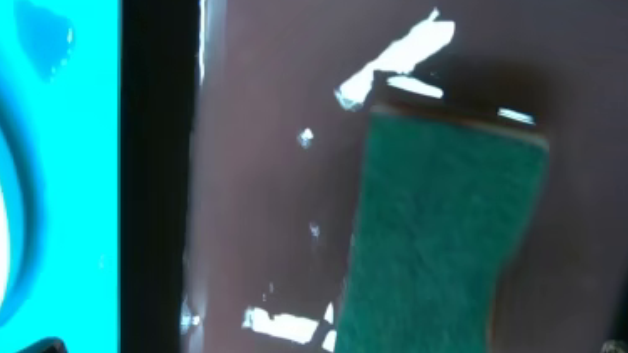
I'd like the distance from the camera to pixel (479, 66).
Options: 18.0 centimeters | 31.0 centimeters
Answer: 18.0 centimeters
Let me know the depth of pixel (181, 278).
Options: 100.9 centimeters | 23.6 centimeters | 48.8 centimeters
Answer: 23.6 centimeters
am i right that pixel (414, 206) is further from camera than pixel (67, 266)
Options: No | Yes
Answer: No
Give me the range from the camera to pixel (278, 308).
Options: 4.8 centimeters | 50.1 centimeters | 10.5 centimeters | 23.0 centimeters
Answer: 23.0 centimeters
Can you tell how far pixel (134, 208) is from the camera?
Options: 9.4 centimeters | 19.8 centimeters
Answer: 19.8 centimeters
What's the depth to pixel (86, 136)?
Options: 5.3 centimeters | 11.0 centimeters | 23.1 centimeters | 2.5 centimeters
Answer: 23.1 centimeters
